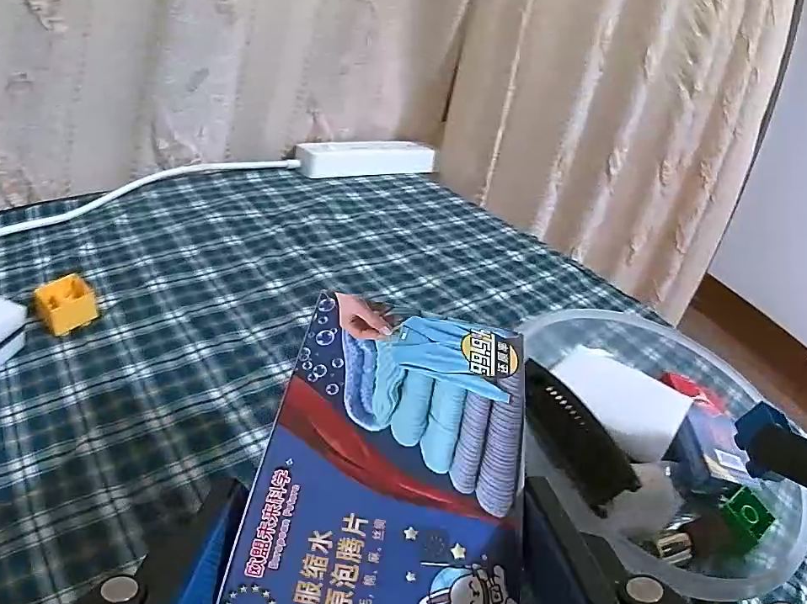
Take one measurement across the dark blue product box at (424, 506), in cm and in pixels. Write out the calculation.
Actual size ≈ 5.7 cm
Endpoints: (256, 471), (523, 528)
Size in the image = √((523 - 256)² + (528 - 471)²) = 273 px
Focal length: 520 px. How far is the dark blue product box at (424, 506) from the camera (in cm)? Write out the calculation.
Depth = focal length · actual size / size in the image = 520 · 5.7 / 273 = 10.9 cm
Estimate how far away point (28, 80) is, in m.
0.32
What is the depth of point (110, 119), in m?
0.39
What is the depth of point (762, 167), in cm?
189.1
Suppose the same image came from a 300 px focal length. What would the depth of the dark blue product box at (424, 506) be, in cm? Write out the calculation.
Depth = focal length · actual size / size in the image = 300 · 5.7 / 273 = 6.3 cm
